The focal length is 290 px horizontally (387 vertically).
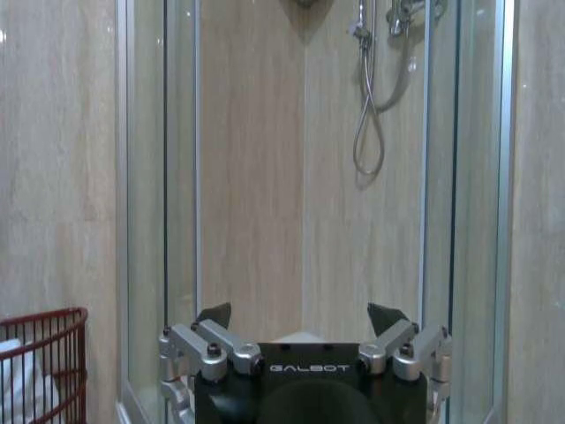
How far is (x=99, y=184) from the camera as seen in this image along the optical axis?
64.9cm

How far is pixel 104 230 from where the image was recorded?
0.651 meters

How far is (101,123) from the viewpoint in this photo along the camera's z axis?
647 mm
